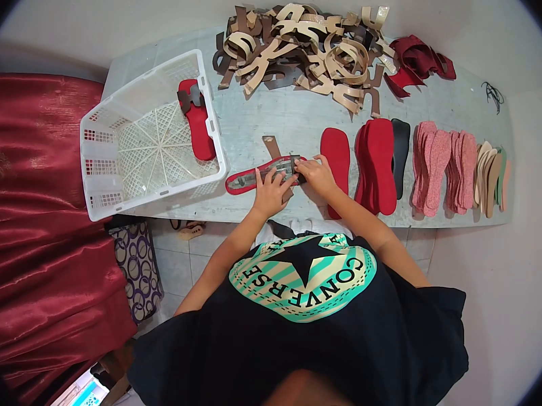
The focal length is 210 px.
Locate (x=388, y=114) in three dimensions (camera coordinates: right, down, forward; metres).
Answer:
(0.362, -0.272, 0.525)

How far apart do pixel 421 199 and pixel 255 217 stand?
49.5 centimetres

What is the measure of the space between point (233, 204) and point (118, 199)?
425 mm

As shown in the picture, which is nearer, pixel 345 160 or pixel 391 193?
pixel 391 193

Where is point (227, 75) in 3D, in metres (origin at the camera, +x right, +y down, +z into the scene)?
(-0.132, -0.390, 0.541)

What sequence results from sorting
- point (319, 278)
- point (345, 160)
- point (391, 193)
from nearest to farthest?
point (319, 278) → point (391, 193) → point (345, 160)

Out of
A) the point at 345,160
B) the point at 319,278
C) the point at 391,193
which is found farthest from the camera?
the point at 345,160

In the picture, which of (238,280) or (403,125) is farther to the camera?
(403,125)

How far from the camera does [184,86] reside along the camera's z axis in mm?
477

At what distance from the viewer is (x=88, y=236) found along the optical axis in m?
0.664

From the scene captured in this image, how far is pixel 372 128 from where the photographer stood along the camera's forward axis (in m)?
0.462

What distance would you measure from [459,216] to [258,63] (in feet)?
2.783

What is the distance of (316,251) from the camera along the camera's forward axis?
0.855 ft

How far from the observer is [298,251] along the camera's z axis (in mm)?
271

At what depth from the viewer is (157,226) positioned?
1390 mm

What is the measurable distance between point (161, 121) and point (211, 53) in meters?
0.277

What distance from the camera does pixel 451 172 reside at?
490mm

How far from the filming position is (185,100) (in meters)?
0.492

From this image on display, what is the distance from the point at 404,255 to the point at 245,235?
1.024 ft

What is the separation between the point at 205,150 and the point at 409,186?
0.607 meters

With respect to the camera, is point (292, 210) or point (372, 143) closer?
point (372, 143)

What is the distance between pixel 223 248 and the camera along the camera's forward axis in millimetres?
394

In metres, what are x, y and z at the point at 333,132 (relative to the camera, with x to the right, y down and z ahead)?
(0.170, -0.191, 0.527)
